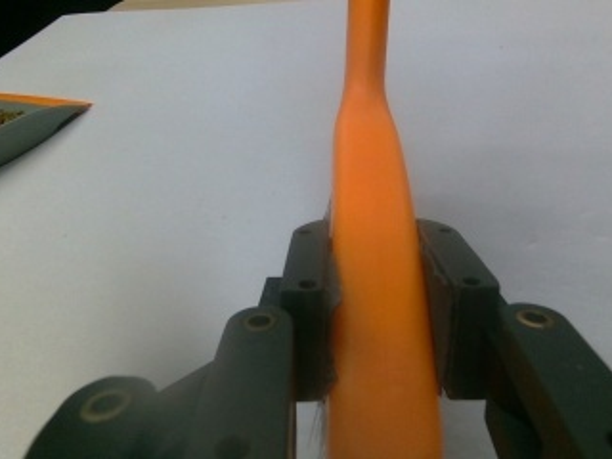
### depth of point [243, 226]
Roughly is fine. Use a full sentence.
The estimated depth of point [243, 226] from the camera is 22 cm.

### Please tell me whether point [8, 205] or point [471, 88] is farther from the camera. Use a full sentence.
Between point [471, 88] and point [8, 205], the one that lies farther from the camera is point [8, 205].

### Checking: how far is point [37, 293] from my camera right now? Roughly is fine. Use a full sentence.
Seen from the camera, point [37, 293] lies at a depth of 23 cm.

